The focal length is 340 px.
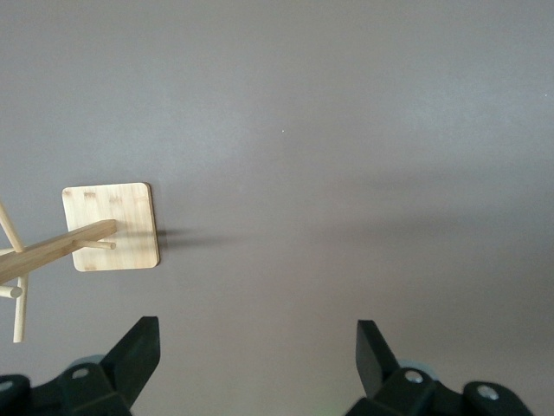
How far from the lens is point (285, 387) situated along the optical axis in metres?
0.675

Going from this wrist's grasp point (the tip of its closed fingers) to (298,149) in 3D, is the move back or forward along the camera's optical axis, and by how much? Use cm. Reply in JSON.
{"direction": "forward", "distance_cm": 43.2}

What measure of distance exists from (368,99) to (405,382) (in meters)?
0.549

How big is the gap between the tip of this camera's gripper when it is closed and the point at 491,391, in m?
0.100

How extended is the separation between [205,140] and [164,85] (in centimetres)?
11.7

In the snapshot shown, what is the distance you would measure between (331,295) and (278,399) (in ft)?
0.809

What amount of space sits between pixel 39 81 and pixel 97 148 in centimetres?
14.9

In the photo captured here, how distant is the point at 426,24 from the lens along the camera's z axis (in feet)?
1.826

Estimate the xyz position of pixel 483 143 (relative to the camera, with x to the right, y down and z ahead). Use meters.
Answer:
(0.359, -0.120, 0.586)

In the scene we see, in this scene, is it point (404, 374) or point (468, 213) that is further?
point (468, 213)

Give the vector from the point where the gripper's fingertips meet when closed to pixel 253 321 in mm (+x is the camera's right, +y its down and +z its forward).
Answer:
(-41, 152, 488)

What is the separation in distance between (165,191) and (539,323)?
2.466 ft

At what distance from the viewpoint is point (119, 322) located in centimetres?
66.0

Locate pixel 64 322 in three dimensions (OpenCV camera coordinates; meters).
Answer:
(-0.429, 0.221, 0.662)

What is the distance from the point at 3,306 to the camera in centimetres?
65.9

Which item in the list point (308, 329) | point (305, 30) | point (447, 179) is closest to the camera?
point (305, 30)

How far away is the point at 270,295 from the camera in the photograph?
0.642 meters

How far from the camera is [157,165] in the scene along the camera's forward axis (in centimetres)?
60.6

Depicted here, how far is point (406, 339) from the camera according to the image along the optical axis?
65.0 centimetres

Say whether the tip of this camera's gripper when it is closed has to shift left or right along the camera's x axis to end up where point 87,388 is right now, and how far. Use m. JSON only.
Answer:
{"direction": "left", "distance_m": 0.046}

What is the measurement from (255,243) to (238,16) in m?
0.394

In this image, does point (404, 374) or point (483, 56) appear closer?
point (404, 374)

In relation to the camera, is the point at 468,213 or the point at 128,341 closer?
the point at 128,341

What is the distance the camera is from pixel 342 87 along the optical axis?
57.7cm

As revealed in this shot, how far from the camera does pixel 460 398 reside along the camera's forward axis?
0.333 feet

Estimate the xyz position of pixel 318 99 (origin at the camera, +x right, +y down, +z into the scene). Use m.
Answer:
(0.067, -0.195, 0.581)

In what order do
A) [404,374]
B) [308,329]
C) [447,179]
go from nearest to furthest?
1. [404,374]
2. [447,179]
3. [308,329]
